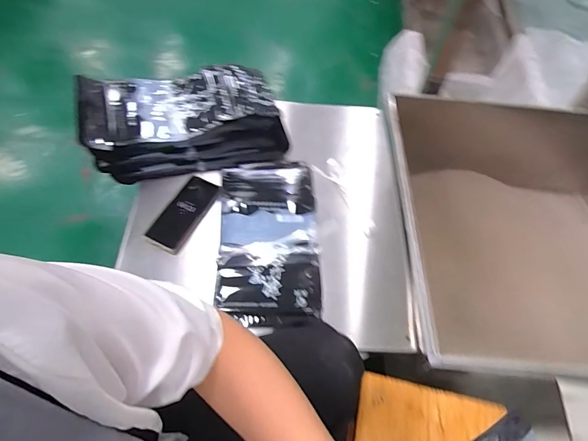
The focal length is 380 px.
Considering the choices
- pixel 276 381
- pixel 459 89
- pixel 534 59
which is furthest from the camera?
pixel 459 89

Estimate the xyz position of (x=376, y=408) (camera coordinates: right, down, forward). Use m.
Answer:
(0.118, 0.268, 0.535)

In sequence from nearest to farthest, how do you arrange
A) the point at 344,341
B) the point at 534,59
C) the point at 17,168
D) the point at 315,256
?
the point at 344,341, the point at 315,256, the point at 17,168, the point at 534,59

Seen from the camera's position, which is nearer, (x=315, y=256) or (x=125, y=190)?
(x=315, y=256)

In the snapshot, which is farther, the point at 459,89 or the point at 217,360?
the point at 459,89

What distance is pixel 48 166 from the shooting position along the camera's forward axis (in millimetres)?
1149

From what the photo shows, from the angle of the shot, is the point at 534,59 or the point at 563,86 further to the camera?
the point at 563,86

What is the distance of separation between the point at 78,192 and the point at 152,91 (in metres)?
0.559

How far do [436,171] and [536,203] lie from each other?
0.287 metres

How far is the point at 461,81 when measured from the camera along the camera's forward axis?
152.0 cm

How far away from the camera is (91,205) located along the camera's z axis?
1130 millimetres

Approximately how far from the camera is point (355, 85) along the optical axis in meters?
1.534

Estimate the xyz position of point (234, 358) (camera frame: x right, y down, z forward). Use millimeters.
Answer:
(-58, 135, 370)

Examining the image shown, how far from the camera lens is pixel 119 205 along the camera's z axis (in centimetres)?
114.1

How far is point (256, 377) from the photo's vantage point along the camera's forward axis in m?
0.357

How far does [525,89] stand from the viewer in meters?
1.367

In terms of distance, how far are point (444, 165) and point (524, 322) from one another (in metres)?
0.515

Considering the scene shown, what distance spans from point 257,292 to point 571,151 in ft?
3.453

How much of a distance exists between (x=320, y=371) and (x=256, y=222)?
0.355m

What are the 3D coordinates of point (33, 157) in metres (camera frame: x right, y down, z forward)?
(-0.796, -0.191, 1.145)

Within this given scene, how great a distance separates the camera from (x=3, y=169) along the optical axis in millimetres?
1115

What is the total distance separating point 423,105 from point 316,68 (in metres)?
0.597

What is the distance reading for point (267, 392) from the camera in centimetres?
34.5
